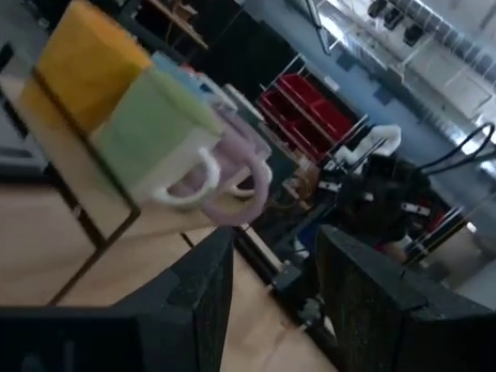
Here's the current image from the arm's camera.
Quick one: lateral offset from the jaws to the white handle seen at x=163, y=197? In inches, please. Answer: That's 3.3 in to the left.
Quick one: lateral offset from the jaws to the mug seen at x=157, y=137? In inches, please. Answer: That's 3.1 in to the left.
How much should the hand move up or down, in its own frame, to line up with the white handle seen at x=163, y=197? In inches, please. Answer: It's 2.3 in down.
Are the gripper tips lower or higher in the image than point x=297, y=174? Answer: The gripper tips are lower in the image.
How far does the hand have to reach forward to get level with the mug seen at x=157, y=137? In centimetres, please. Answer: 16.7 cm or so.
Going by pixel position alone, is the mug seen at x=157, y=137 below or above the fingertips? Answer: The mug seen at x=157, y=137 appears above the fingertips in the picture.
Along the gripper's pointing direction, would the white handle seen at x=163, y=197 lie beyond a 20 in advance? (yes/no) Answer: No
